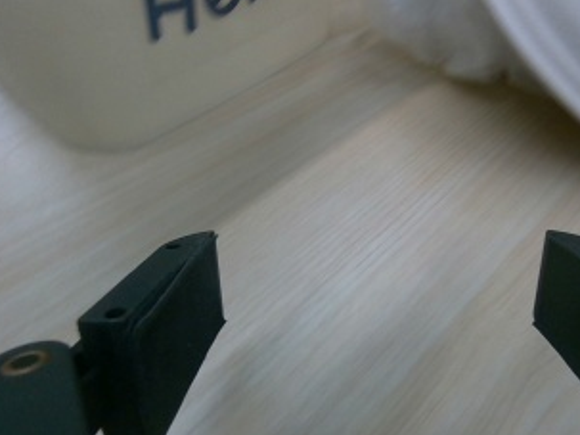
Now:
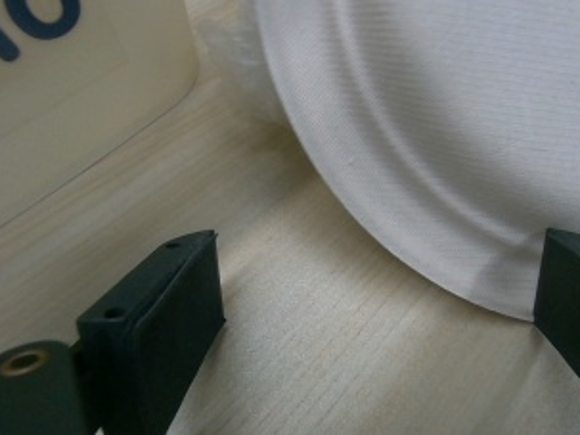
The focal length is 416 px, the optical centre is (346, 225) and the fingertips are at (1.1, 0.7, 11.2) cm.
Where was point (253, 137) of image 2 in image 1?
[376, 65]
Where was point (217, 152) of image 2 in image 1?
[348, 75]
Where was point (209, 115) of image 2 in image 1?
[344, 53]
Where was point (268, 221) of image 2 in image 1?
[376, 122]
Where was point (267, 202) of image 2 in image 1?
[380, 106]
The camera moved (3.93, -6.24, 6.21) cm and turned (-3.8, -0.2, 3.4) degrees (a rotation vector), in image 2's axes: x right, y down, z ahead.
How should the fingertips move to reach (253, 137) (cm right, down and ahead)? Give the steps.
Same point in image 1: (376, 65)
Lens distortion: small
Corrected for the turn = (376, 65) rotated by (3.8, 0.2, -3.4) degrees = (368, 31)
Parallax in x = 368 − 253 = 115 px
Pixels from centre = 368 − 346 = 22 px
Depth = (focal length × move right − pixels from centre × move ahead) ÷ parallax = (416 × 3.93 − 22 × 6.21) ÷ 115 = (1634.88 − 136.62) ÷ 115 = 1498.26 ÷ 115 = 13.0 cm
Right of the camera = (x − centre x) × depth ÷ focal length = (253 − 346) × 13.0 ÷ 416 = -2.9 cm
Down from the camera = (y − centre y) × depth ÷ focal length = (137 − 225) × 13.0 ÷ 416 = -2.8 cm
Offset = (right, down, depth) − fingertips = (-2.9, -2.8, 13.0) − (1.1, 0.7, 11.2) = (-4.0, -3.5, 1.8) cm
Would the fingertips close on that exact spot? no
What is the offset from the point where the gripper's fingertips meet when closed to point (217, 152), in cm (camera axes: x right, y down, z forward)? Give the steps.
Same point in image 1: (348, 75)
Lens distortion: small
Corrected for the turn = (348, 75) rotated by (3.8, 0.2, -3.4) degrees = (340, 43)
Parallax in x = 340 − 217 = 123 px
Pixels from centre = 340 − 346 = -6 px
Depth = (focal length × move right − pixels from centre × move ahead) ÷ parallax = (416 × 3.93 − (-6) × 6.21) ÷ 123 = (1634.88 − (-37.26)) ÷ 123 = 1672.14 ÷ 123 = 13.6 cm
Right of the camera = (x − centre x) × depth ÷ focal length = (217 − 346) × 13.6 ÷ 416 = -4.2 cm
Down from the camera = (y − centre y) × depth ÷ focal length = (152 − 225) × 13.6 ÷ 416 = -2.4 cm
Offset = (right, down, depth) − fingertips = (-4.2, -2.4, 13.6) − (1.1, 0.7, 11.2) = (-5.3, -3.1, 2.4) cm
Would the fingertips close on that exact spot? no
